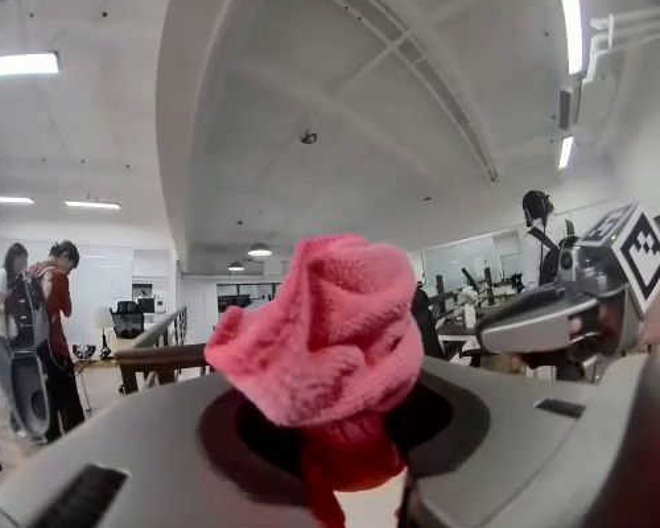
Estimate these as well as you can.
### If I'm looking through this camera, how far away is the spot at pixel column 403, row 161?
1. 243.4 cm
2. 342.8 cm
2.

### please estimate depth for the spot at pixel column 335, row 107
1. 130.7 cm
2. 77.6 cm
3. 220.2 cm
3.

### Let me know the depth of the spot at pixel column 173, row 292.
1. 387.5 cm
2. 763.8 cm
1.

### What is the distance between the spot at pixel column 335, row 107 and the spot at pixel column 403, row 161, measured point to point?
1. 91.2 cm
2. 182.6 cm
2.

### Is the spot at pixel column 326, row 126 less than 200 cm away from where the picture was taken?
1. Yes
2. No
2.

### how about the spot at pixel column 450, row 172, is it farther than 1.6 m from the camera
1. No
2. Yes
2.

